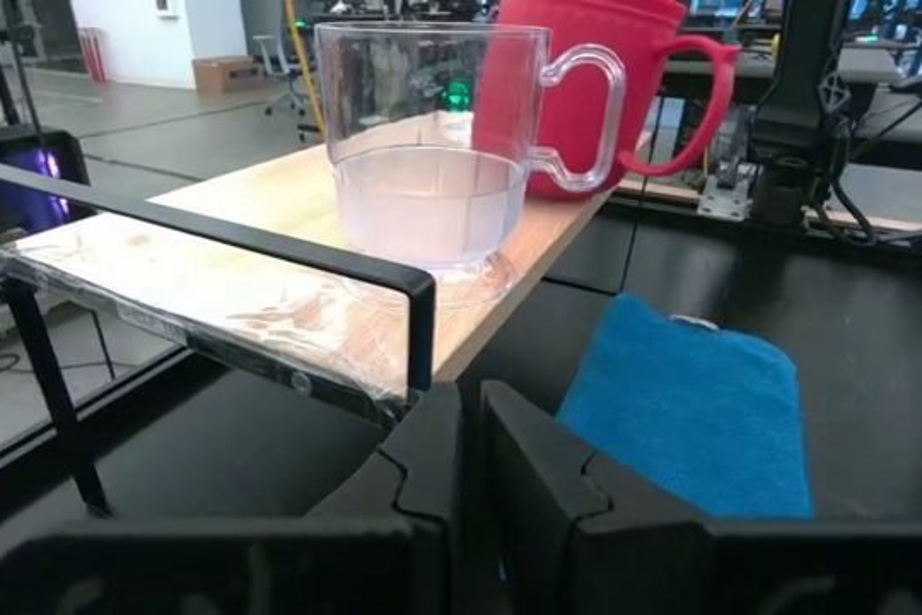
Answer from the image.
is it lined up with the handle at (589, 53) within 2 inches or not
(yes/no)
No.

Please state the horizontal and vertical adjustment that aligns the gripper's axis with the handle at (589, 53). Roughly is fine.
Right: 4 centimeters, up: 7 centimeters.

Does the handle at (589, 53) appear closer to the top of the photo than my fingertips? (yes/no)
Yes.

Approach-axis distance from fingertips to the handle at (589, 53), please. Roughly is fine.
9 centimeters.

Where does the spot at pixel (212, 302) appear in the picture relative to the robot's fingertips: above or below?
Above.

